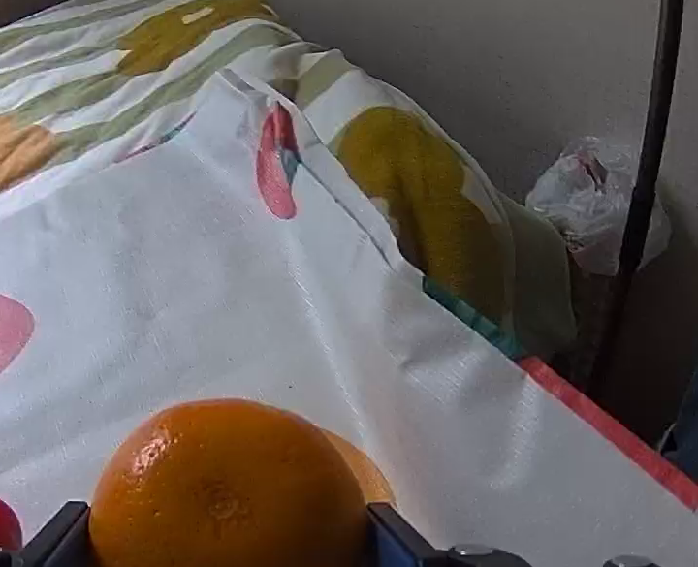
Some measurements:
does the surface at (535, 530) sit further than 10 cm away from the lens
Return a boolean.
true
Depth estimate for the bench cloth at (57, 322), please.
The distance from the camera to the bench cloth at (57, 322) comes out to 27 cm.
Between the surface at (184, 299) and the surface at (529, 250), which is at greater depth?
Between the surface at (529, 250) and the surface at (184, 299), the one that lies farther from the camera is the surface at (529, 250).
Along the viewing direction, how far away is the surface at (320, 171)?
The surface at (320, 171) lies at roughly 27 cm from the camera.
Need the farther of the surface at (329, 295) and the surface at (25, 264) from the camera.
Between the surface at (329, 295) and the surface at (25, 264), the greater distance from the camera belongs to the surface at (25, 264).
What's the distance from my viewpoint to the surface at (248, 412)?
As far as I can tell, the surface at (248, 412) is 12 cm from the camera.
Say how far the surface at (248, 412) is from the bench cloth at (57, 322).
The 3D distance between the surface at (248, 412) and the bench cloth at (57, 322) comes to 18 cm.
